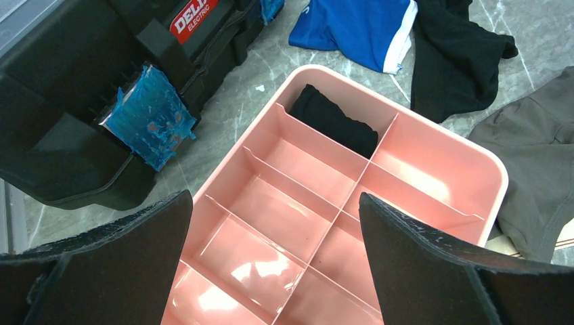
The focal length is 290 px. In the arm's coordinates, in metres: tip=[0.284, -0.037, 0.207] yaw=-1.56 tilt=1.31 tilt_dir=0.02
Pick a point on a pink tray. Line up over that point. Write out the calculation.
Pink tray: at (273, 269)
Where the gripper would land: (283, 249)
Offset right in the image: about -0.010 m
Offset up in the image: about -0.020 m
Image right, in the arm's axes = (cos(yaw), sin(yaw)) = (cos(-1.56), sin(-1.56)) = (0.011, -1.000)
Image up, in the arm's axes = (-sin(yaw), cos(yaw)) = (1.000, 0.011)
Move = offset right * image right + offset up * image up = -0.010 * (0.011, -1.000) + (-0.020) * (1.000, 0.011) = (-0.020, 0.010) m
Target = tip + move = (0.284, -0.037) + (-0.020, 0.010) = (0.264, -0.027) m
Length of the move = sqrt((-0.020)^2 + 0.010^2) = 0.022 m
Lined up to begin with (within 0.02 m)? 0.022 >= 0.02, so no
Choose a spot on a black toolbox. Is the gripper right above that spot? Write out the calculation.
Black toolbox: at (78, 45)
Where the gripper would land: (283, 249)
Offset right in the image: about -0.134 m
Offset up in the image: about 0.103 m
Image right, in the arm's axes = (cos(yaw), sin(yaw)) = (cos(-1.56), sin(-1.56)) = (0.011, -1.000)
Image up, in the arm's axes = (-sin(yaw), cos(yaw)) = (1.000, 0.011)
Move = offset right * image right + offset up * image up = -0.134 * (0.011, -1.000) + 0.103 * (1.000, 0.011) = (0.102, 0.135) m
Target = tip + move = (0.284, -0.037) + (0.102, 0.135) = (0.386, 0.098) m
Length of the move = sqrt(0.102^2 + 0.135^2) = 0.169 m
Lined up (within 0.02 m)? 0.169 >= 0.02, so no
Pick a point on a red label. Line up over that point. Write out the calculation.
Red label: at (192, 16)
Where the gripper would land: (283, 249)
Offset right in the image: about -0.084 m
Offset up in the image: about 0.189 m
Image right, in the arm's axes = (cos(yaw), sin(yaw)) = (cos(-1.56), sin(-1.56)) = (0.011, -1.000)
Image up, in the arm's axes = (-sin(yaw), cos(yaw)) = (1.000, 0.011)
Move = offset right * image right + offset up * image up = -0.084 * (0.011, -1.000) + 0.189 * (1.000, 0.011) = (0.188, 0.086) m
Target = tip + move = (0.284, -0.037) + (0.188, 0.086) = (0.472, 0.049) m
Length of the move = sqrt(0.188^2 + 0.086^2) = 0.207 m
Lined up to begin with (within 0.02 m)? 0.207 >= 0.02, so no
